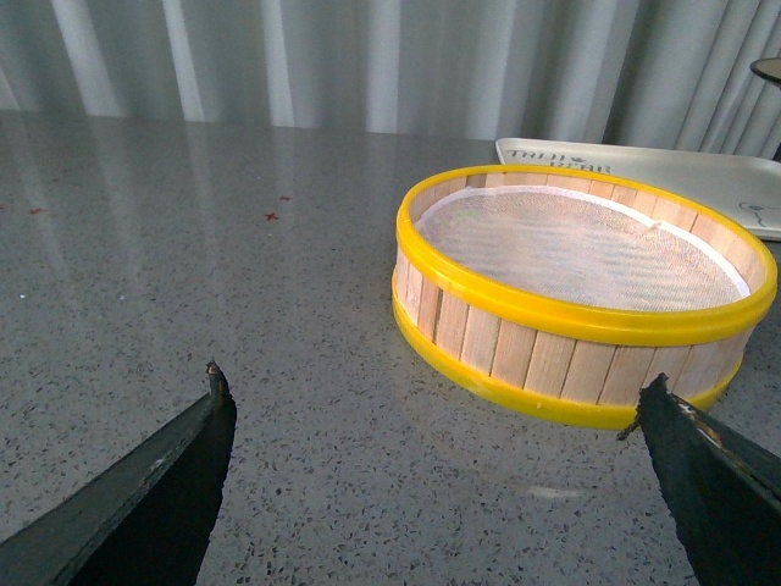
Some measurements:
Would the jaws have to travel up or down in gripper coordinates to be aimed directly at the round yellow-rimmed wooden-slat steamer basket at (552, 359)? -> down
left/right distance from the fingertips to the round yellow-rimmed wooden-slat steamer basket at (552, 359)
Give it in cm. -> 6.7cm right
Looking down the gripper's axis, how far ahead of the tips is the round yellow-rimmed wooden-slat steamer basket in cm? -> 10.5cm
